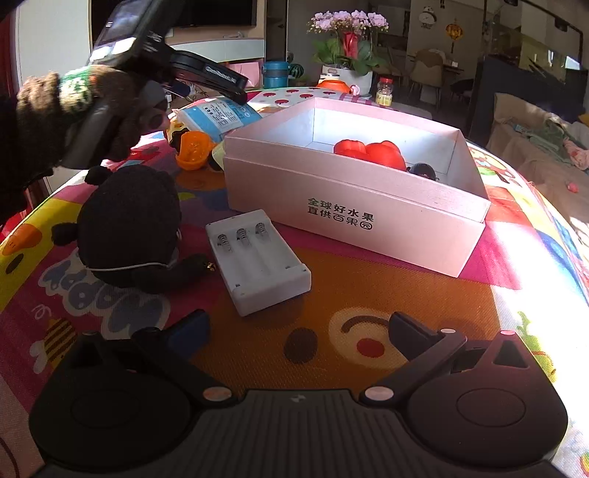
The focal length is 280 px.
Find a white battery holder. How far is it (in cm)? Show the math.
Location: (258, 261)
Opposite edges: (220, 273), (288, 246)
Span in pixels = √((288 - 220)² + (273 - 246)²) = 73 px
True span ≈ 4.8 cm
Distance from the camera = focal length × true span / span in pixels = 280 × 4.8 / 73 = 18.4 cm
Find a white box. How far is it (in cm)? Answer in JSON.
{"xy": [353, 206], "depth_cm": 18.3}
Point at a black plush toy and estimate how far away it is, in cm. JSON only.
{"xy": [129, 224], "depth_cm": 14.1}
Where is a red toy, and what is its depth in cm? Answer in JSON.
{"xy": [372, 154], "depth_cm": 23.7}
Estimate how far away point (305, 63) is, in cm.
291.7
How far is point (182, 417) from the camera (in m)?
0.045
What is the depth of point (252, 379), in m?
0.127
